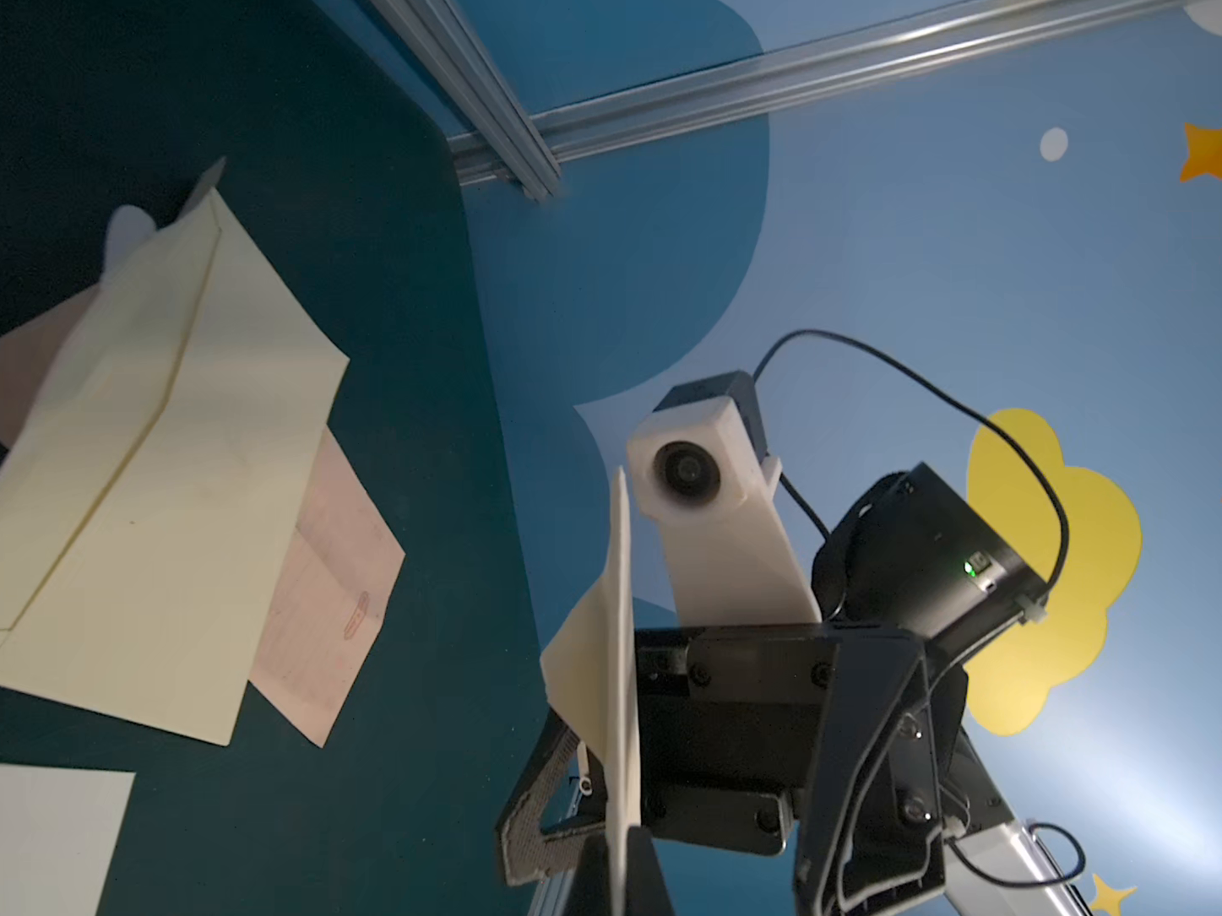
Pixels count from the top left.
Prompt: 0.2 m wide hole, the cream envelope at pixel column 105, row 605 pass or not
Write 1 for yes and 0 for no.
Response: 1

